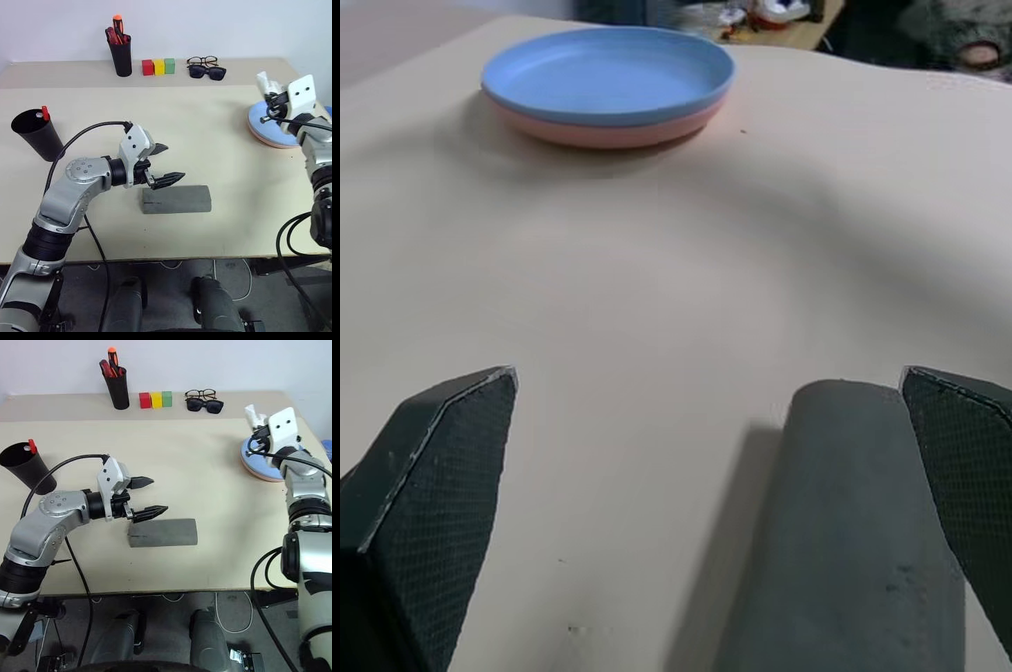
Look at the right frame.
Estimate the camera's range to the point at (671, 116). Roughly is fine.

38 centimeters.

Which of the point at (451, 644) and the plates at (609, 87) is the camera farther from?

The plates at (609, 87).

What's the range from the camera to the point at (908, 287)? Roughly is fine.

29 centimeters.

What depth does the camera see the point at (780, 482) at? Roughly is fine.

18 centimeters.

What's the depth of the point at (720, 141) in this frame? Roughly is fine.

41 centimeters.

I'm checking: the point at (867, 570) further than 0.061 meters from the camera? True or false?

True.

